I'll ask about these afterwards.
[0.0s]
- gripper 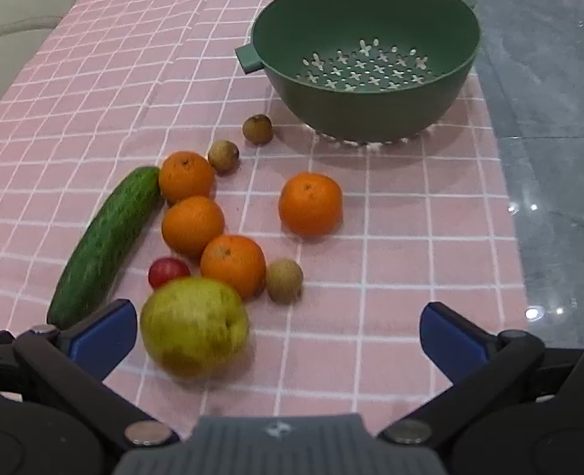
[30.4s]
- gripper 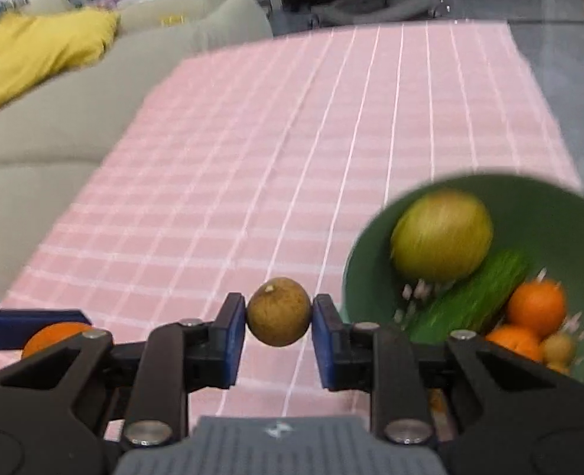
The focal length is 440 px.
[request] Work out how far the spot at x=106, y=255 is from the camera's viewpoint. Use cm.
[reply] About 46 centimeters.
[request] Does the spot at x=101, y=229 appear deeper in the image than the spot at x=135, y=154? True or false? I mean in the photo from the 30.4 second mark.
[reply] False.
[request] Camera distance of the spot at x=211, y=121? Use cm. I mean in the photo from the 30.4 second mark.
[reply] About 64 centimeters.
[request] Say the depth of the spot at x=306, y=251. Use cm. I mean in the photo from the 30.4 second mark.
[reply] About 40 centimeters.
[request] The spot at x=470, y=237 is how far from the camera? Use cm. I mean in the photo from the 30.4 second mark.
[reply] About 27 centimeters.
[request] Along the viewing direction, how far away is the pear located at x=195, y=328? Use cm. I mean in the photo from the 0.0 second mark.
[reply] About 23 centimeters.
